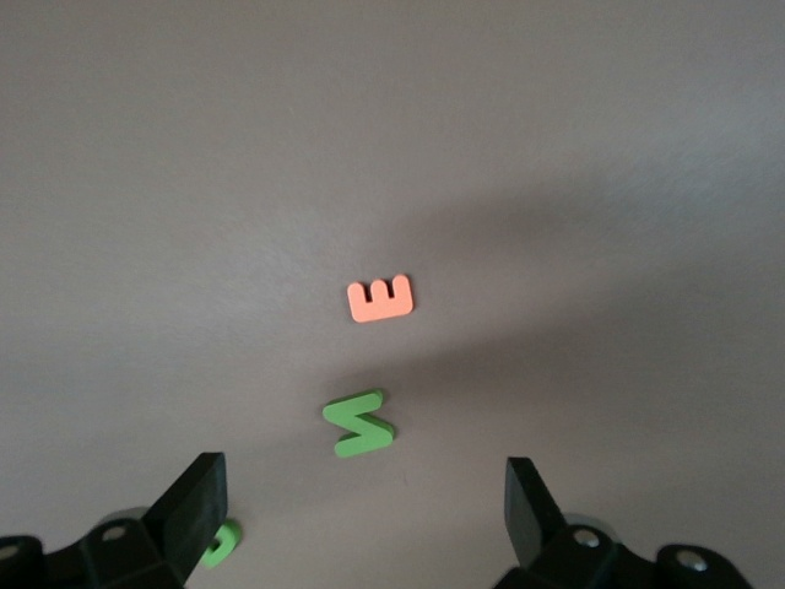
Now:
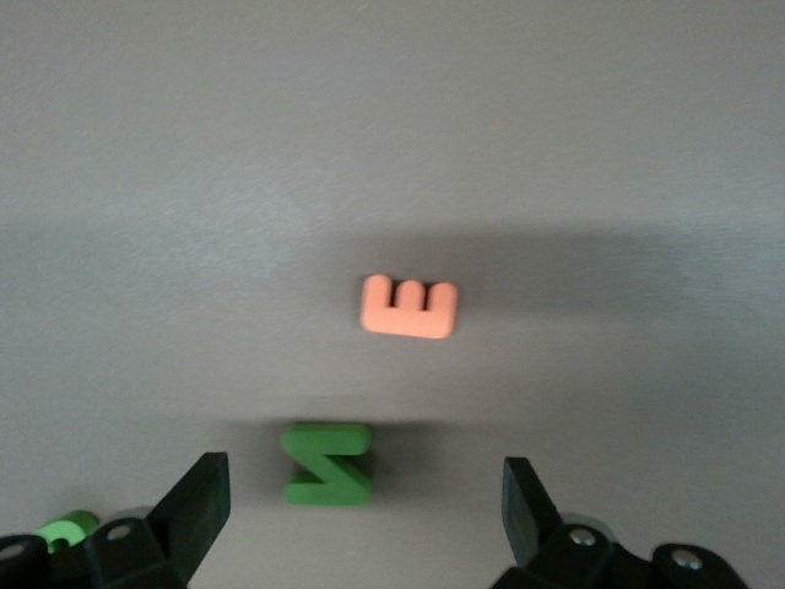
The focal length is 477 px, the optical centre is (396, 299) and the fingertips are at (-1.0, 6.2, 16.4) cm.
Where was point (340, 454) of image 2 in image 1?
[366, 412]
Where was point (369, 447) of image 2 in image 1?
[385, 401]
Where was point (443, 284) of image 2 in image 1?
[399, 276]
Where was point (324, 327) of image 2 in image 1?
[329, 329]
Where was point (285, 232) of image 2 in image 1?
[285, 274]
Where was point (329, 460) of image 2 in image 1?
[359, 418]
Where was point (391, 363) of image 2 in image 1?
[382, 339]
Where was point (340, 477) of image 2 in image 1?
[370, 428]
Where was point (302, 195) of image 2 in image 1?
[288, 245]
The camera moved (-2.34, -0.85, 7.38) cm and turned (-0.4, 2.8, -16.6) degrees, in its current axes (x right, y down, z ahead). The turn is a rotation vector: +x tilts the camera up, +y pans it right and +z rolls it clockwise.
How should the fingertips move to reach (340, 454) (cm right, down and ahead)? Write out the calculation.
Match in image 1: (366, 412)
Lens distortion: small
With the camera's turn undone = (366, 412) rotated by (0.4, -2.8, 16.6) degrees = (312, 392)
Disparity in y = 392 - 454 = -62 px
Pixels from centre = 392 - 299 = 93 px
Depth = (focal length * move down - pixels from centre * move ahead) / disparity = (477 * (-0.85) - 93 * 7.38) / (-62) = (-405.45 - 686.34) / (-62) = -1091.79 / (-62) = 17.6 cm
Right of the camera = (x - centre x) * depth / focal length = (340 - 396) * 17.6 / 477 = -2.1 cm
Down from the camera = (y - centre y) * depth / focal length = (454 - 299) * 17.6 / 477 = 5.7 cm
From the fingertips = (right, down, depth) - fingertips = (-2.1, 5.7, 17.6) - (-1.0, 6.2, 16.4) = (-1.1, -0.5, 1.2) cm
Between the fingers? maybe
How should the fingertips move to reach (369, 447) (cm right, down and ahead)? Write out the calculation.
Match in image 1: (385, 401)
Lens distortion: small
With the camera's turn undone = (385, 401) rotated by (0.4, -2.8, 16.6) degrees = (334, 387)
Disparity in y = 387 - 447 = -60 px
Pixels from centre = 387 - 299 = 88 px
Depth = (focal length * move down - pixels from centre * move ahead) / disparity = (477 * (-0.85) - 88 * 7.38) / (-60) = (-405.45 - 649.44) / (-60) = -1054.89 / (-60) = 17.6 cm
Right of the camera = (x - centre x) * depth / focal length = (369 - 396) * 17.6 / 477 = -1.0 cm
Down from the camera = (y - centre y) * depth / focal length = (447 - 299) * 17.6 / 477 = 5.5 cm
From the fingertips = (right, down, depth) - fingertips = (-1.0, 5.5, 17.6) - (-1.0, 6.2, 16.4) = (0.0, -0.7, 1.2) cm
Between the fingers? maybe
